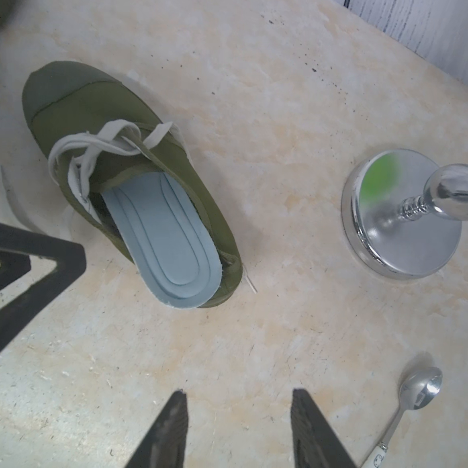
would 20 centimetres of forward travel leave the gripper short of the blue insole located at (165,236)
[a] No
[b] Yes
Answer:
[a]
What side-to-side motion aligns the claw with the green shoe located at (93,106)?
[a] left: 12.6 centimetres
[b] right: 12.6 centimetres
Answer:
[a]
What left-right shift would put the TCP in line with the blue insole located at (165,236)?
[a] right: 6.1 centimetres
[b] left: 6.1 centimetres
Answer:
[b]
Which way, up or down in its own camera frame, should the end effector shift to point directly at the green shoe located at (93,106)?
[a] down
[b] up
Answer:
[b]
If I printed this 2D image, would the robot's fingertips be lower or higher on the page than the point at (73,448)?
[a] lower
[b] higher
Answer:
[b]
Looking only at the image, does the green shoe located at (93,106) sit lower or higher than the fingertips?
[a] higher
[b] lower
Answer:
[a]
